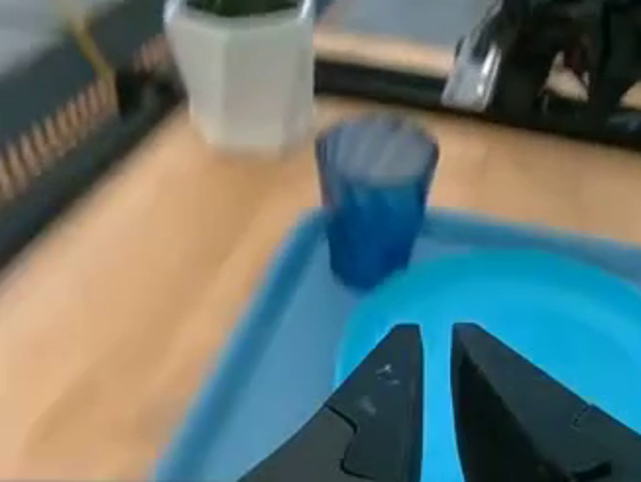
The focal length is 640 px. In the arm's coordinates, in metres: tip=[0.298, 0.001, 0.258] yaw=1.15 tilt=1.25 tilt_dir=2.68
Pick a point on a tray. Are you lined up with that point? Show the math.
Tray: pixel (268, 386)
Going straight down, the gripper lands: below the image
Gap right in the image ≈ -0.061 m
Gap up in the image ≈ 0.203 m
Image right, in the arm's axes = (cos(yaw), sin(yaw)) = (cos(1.15), sin(1.15)) = (0.408, 0.913)
Image up, in the arm's axes = (-sin(yaw), cos(yaw)) = (-0.913, 0.408)
Move = gap right × image right + gap up × image up = -0.061 × (0.408, 0.913) + 0.203 × (-0.913, 0.408) = (-0.210, 0.027) m
Target = tip + move = (0.298, 0.001) + (-0.210, 0.027) = (0.088, 0.028) m
Length of the move = √((-0.210)² + 0.027²) = 0.212 m
Lined up (within 0.02 m)? 0.212 ≥ 0.02, so no
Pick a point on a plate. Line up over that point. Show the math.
Plate: pixel (569, 315)
Going straight down, the gripper lands: below the image
Gap right in the image ≈ 0.152 m
Gap up in the image ≈ 0.267 m
Image right, in the arm's axes = (cos(yaw), sin(yaw)) = (cos(1.15), sin(1.15)) = (0.408, 0.913)
Image up, in the arm's axes = (-sin(yaw), cos(yaw)) = (-0.913, 0.408)
Move = gap right × image right + gap up × image up = 0.152 × (0.408, 0.913) + 0.267 × (-0.913, 0.408) = (-0.182, 0.248) m
Target = tip + move = (0.298, 0.001) + (-0.182, 0.248) = (0.116, 0.249) m
Length of the move = √((-0.182)² + 0.248²) = 0.308 m
Lined up before moving (within 0.02 m)? 0.308 ≥ 0.02, so no
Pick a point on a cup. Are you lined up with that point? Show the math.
Cup: pixel (378, 154)
Going straight down, the gripper lands: below the image
Gap right in the image ≈ 0.002 m
Gap up in the image ≈ 0.328 m
Image right, in the arm's axes = (cos(yaw), sin(yaw)) = (cos(1.15), sin(1.15)) = (0.408, 0.913)
Image up, in the arm's axes = (-sin(yaw), cos(yaw)) = (-0.913, 0.408)
Move = gap right × image right + gap up × image up = 0.002 × (0.408, 0.913) + 0.328 × (-0.913, 0.408) = (-0.299, 0.136) m
Target = tip + move = (0.298, 0.001) + (-0.299, 0.136) = (-0.001, 0.137) m
Length of the move = √((-0.299)² + 0.136²) = 0.328 m
Lined up (within 0.02 m)? 0.328 ≥ 0.02, so no
